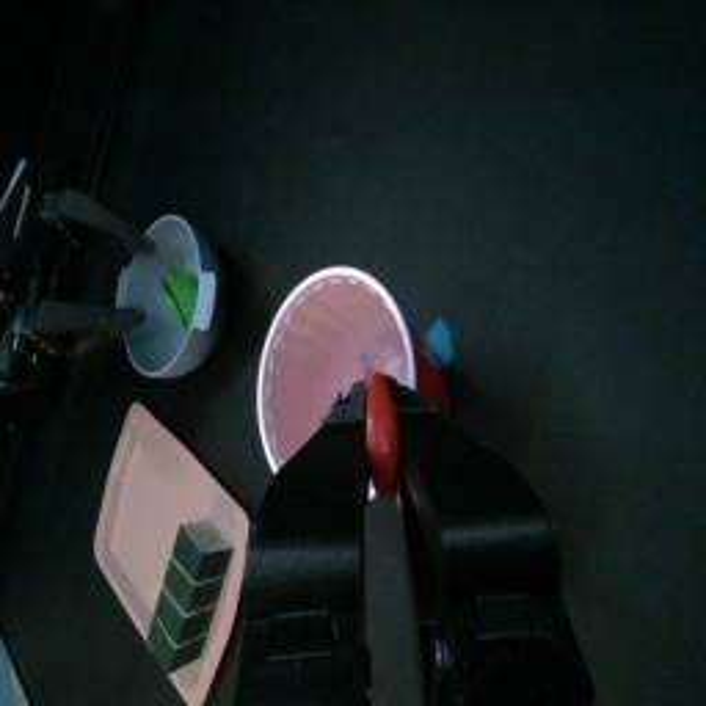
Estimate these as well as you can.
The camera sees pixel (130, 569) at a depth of 46.6 centimeters.
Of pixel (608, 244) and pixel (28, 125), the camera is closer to pixel (608, 244).
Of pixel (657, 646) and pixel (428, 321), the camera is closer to pixel (657, 646).
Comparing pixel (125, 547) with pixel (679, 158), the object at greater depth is pixel (125, 547).
